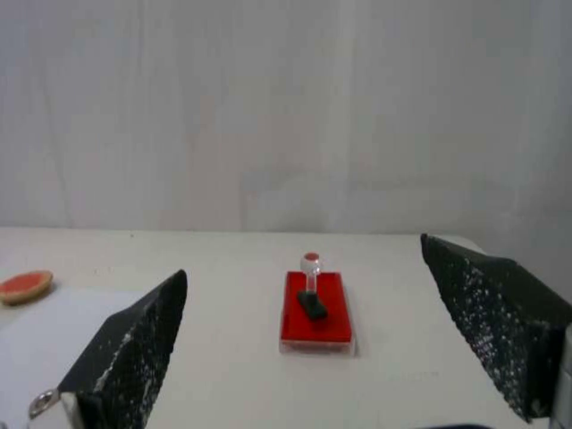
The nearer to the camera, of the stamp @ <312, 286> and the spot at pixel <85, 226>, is the stamp @ <312, 286>.
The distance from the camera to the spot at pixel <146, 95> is 22.9 inches.
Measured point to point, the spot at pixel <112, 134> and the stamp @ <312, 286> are 19.6 inches apart.
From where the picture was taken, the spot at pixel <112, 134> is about 23.8 inches away.
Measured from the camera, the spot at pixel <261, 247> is 23.1 inches away.
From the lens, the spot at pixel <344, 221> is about 24.8 inches away.
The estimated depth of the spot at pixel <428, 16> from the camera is 20.0 inches.
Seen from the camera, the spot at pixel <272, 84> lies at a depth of 22.1 inches.
